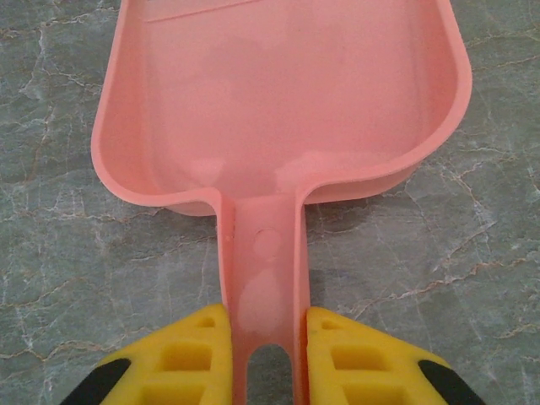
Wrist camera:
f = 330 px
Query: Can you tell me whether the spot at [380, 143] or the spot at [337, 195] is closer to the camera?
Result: spot at [337, 195]
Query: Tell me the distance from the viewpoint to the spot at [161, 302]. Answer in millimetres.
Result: 138
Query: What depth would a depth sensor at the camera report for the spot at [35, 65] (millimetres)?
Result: 175
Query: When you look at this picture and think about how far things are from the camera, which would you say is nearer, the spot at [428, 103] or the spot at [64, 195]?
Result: spot at [428, 103]
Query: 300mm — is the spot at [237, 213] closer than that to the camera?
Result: yes
